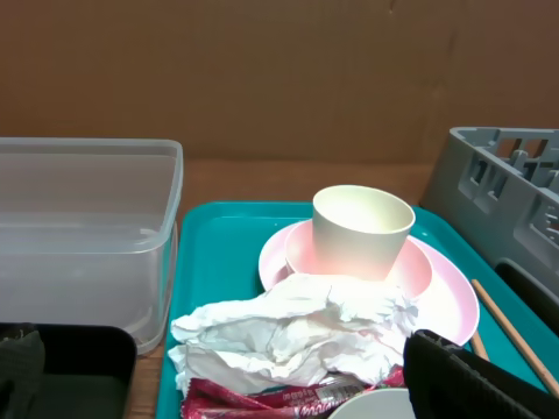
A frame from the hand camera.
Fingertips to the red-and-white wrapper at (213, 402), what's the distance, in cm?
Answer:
~16.2 cm.
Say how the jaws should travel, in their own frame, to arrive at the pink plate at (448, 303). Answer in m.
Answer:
Right: 0.191 m, down: 0.140 m, forward: 0.183 m.
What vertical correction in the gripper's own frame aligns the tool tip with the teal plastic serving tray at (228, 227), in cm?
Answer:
Down: 13.8 cm.
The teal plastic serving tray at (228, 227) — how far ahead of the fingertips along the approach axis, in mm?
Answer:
~315 mm.
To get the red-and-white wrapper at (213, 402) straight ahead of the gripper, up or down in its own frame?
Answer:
Down.
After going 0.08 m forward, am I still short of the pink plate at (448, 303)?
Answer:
Yes.
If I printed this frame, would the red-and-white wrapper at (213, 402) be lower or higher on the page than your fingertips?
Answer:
Lower.
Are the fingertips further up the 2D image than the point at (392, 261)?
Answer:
No.
